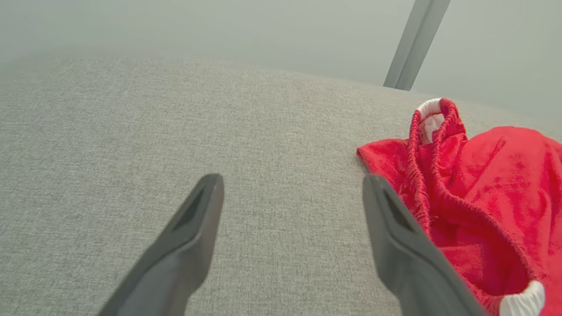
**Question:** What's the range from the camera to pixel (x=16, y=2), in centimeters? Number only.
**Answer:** 64.8

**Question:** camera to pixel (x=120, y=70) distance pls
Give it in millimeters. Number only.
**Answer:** 371

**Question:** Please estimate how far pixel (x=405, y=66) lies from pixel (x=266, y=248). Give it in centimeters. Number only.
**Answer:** 67.2

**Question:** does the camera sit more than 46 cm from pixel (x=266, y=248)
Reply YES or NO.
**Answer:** NO

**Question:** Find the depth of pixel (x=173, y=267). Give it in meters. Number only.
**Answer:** 0.073

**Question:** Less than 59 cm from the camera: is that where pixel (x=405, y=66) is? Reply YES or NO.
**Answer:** NO

